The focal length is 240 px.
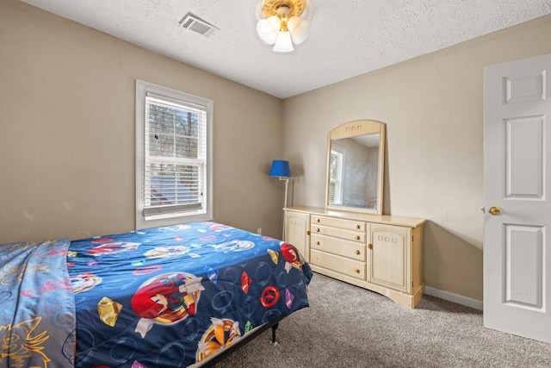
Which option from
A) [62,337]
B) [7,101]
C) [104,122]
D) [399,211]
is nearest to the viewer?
[62,337]

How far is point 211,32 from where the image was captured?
2195 millimetres

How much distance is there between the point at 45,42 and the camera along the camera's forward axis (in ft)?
6.47

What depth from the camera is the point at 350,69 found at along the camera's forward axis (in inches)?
115

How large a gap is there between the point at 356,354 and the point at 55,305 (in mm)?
1762

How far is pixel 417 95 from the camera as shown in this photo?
8.63 feet

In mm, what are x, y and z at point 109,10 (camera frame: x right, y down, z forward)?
(-1371, -1432, 1955)

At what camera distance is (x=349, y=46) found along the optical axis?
2400 millimetres

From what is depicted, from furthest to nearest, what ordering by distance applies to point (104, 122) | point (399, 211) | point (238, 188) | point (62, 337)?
point (238, 188) > point (399, 211) > point (104, 122) > point (62, 337)

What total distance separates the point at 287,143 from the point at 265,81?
3.49 ft

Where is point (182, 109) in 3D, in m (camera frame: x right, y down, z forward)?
(-1.12, -0.90, 2.86)

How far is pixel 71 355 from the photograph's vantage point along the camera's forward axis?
0.87 meters

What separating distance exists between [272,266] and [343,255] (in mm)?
1411

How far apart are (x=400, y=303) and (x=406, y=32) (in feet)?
8.49

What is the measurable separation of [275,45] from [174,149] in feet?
5.49

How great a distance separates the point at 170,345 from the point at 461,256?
2.66 meters

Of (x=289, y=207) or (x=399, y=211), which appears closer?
(x=399, y=211)

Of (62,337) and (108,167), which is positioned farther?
(108,167)

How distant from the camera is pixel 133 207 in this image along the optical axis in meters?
2.46

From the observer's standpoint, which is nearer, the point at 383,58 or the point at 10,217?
the point at 10,217

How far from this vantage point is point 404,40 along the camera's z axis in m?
2.30

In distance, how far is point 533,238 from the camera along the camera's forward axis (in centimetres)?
179

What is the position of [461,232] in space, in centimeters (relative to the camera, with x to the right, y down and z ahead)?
(186, 48, 236)
